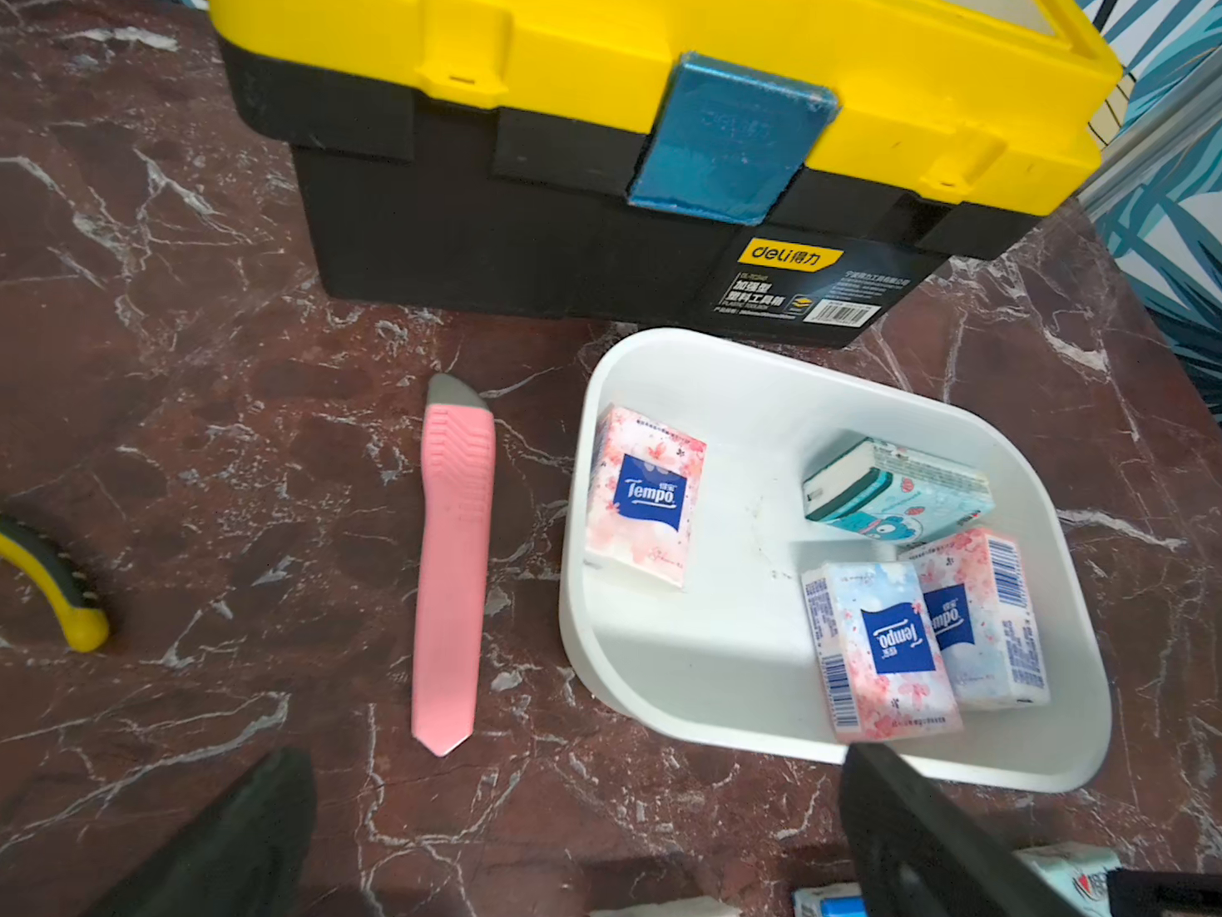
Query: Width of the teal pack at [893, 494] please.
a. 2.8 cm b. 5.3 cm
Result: b
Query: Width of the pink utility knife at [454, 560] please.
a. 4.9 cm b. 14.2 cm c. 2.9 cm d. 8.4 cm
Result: c
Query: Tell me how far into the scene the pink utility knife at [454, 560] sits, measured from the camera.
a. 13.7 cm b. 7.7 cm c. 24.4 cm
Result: c
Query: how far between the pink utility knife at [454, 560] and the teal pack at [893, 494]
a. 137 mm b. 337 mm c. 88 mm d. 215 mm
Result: d
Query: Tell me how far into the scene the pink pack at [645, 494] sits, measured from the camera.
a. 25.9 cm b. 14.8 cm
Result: a
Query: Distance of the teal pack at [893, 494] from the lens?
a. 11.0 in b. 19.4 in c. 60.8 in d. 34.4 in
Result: a
